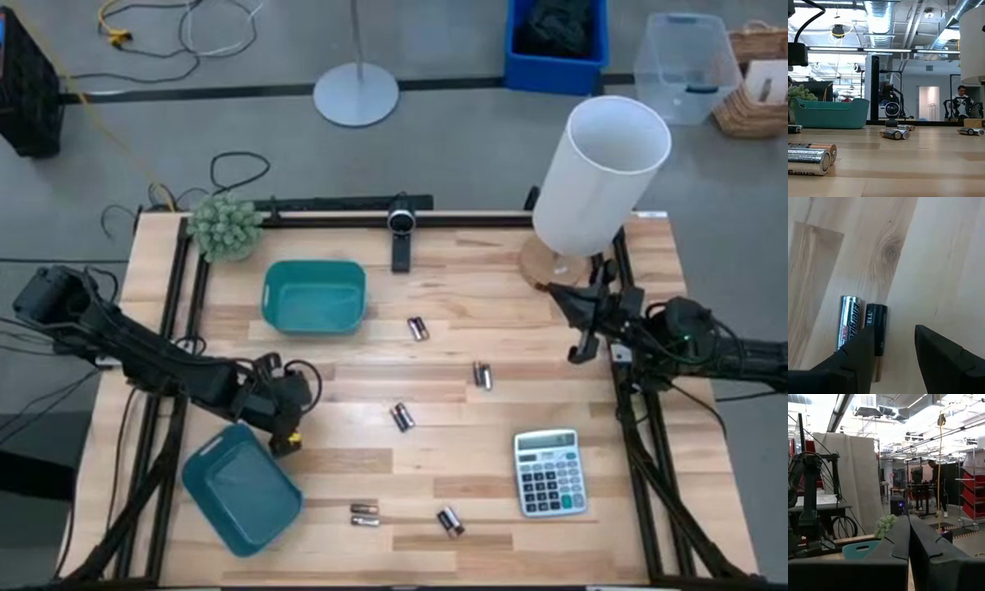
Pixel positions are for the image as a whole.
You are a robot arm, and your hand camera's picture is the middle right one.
Find: distance between gripper tips and the silver battery at column 848, row 321. Answer in cm. Format: JSON
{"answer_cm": 3.0}
